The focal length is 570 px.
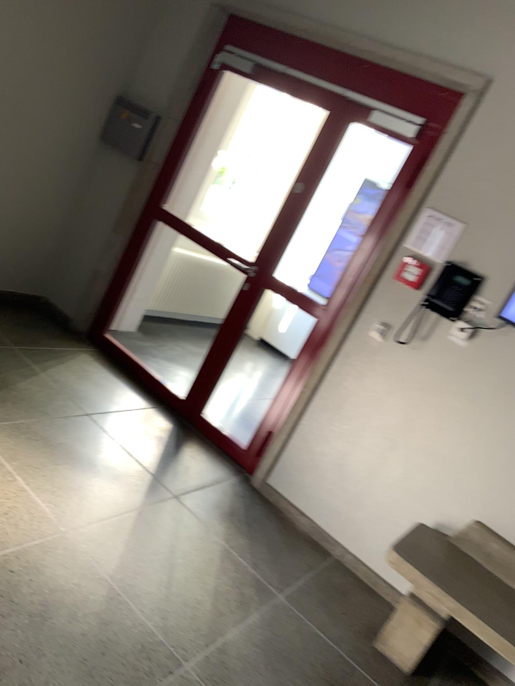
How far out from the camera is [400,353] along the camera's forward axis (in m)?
2.95

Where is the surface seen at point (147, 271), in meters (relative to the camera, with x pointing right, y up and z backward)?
(-0.87, 0.55, -4.48)

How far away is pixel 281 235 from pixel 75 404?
1.52 m

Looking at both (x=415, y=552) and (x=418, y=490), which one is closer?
(x=415, y=552)

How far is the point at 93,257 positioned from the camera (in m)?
4.18

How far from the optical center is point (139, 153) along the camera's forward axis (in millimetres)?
3885

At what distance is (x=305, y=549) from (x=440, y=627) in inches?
28.5

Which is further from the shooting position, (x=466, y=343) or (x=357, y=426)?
(x=357, y=426)

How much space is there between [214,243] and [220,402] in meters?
1.30

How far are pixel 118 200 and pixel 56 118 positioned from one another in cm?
66

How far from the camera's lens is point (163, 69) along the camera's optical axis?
3873mm

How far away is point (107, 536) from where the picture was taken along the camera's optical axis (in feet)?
7.64

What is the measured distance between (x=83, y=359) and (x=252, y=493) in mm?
1431

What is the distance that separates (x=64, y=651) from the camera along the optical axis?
177 centimetres

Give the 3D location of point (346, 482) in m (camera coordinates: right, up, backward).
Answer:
(0.47, -0.76, -3.07)

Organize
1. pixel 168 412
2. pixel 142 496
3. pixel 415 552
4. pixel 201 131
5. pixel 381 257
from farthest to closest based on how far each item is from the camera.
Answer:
pixel 201 131 → pixel 168 412 → pixel 381 257 → pixel 142 496 → pixel 415 552

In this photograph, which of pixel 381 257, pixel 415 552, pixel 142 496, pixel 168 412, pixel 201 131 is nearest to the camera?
pixel 415 552

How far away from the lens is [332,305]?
3170 mm

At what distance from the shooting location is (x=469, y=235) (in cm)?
280

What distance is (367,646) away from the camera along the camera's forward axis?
248 centimetres

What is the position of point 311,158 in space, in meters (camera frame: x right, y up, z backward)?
(0.30, 1.05, -3.30)

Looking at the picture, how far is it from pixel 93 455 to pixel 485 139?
2447 millimetres

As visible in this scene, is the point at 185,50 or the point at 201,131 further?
the point at 201,131
